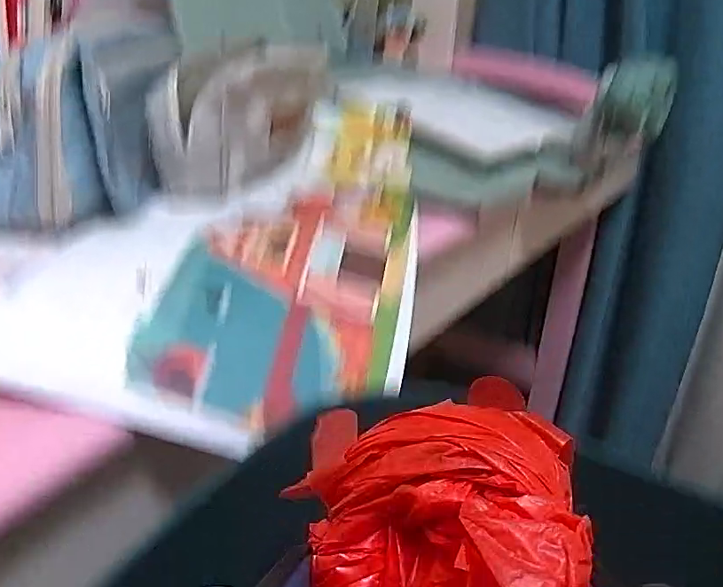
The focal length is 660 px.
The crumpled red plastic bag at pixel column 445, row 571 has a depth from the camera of 11.2 centimeters.
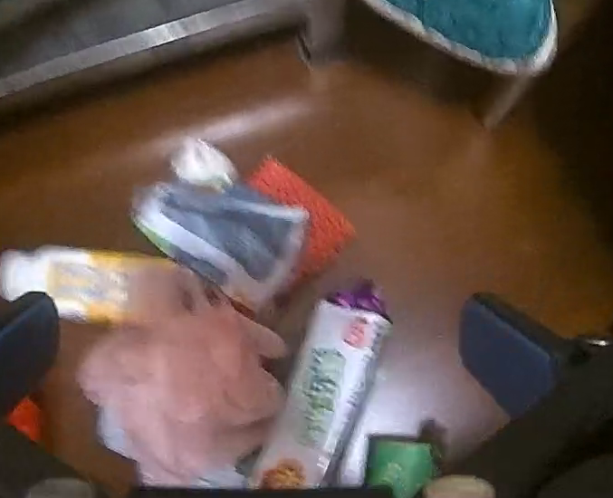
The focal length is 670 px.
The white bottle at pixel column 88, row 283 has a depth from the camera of 43.9 centimeters.
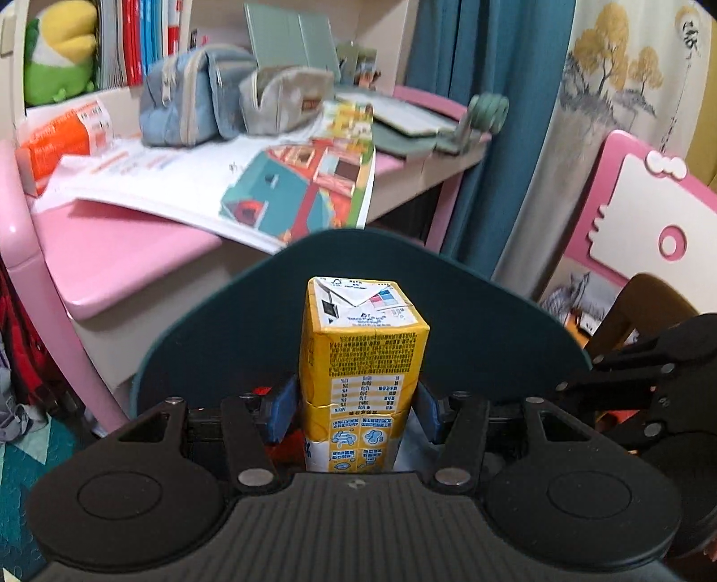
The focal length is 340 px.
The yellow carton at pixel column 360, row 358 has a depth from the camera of 11.2 centimeters.
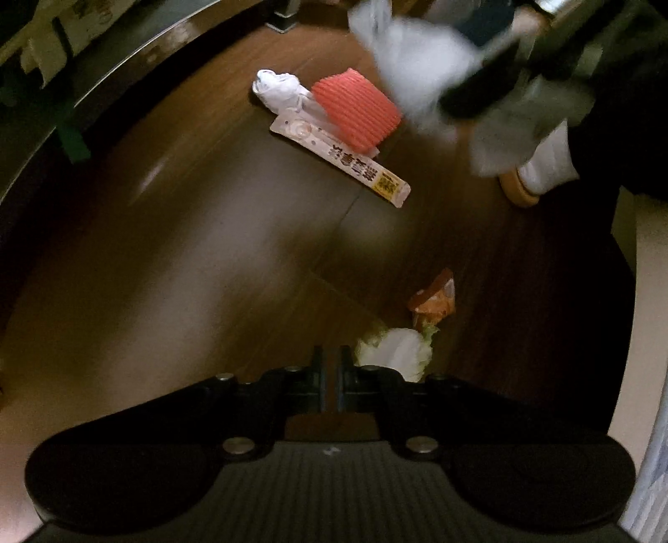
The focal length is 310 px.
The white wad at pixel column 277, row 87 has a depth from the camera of 27.2 centimeters.
